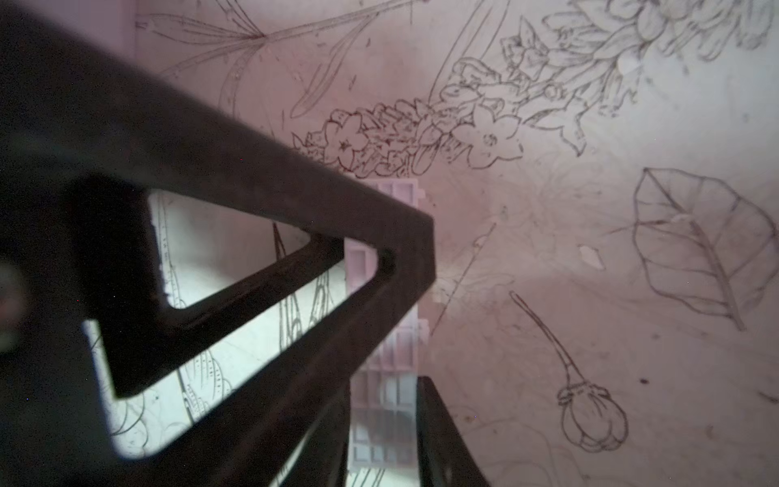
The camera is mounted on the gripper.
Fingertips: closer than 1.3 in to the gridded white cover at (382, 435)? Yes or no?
Yes
